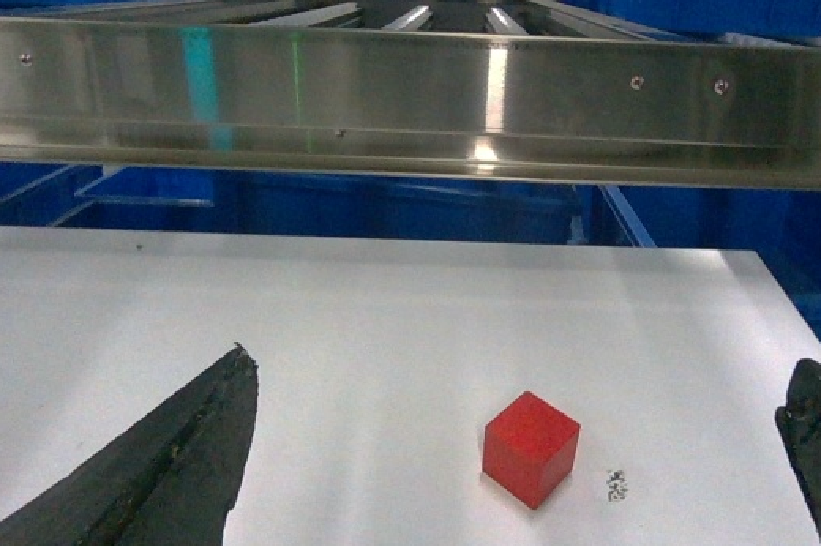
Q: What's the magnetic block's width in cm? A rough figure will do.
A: 5 cm.
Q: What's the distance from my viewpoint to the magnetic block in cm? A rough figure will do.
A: 31 cm.
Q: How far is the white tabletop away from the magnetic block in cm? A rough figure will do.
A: 19 cm.
